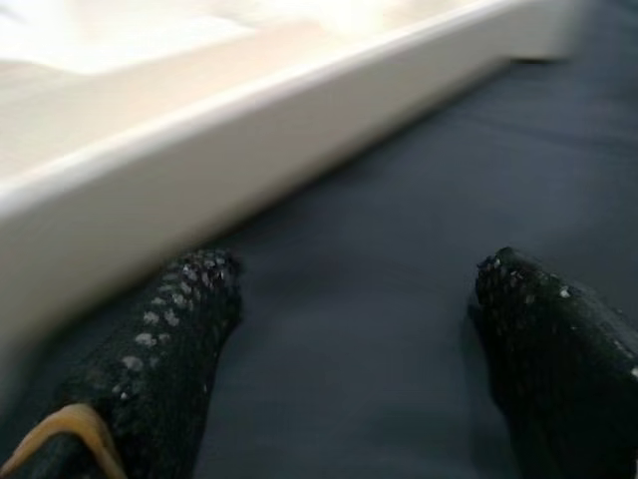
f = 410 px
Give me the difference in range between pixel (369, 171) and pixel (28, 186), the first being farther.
About 7.4 centimetres.
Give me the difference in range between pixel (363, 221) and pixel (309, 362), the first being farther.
About 3.7 centimetres.
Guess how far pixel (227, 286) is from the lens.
About 8.9 centimetres.
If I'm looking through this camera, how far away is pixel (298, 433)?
About 8.1 centimetres.
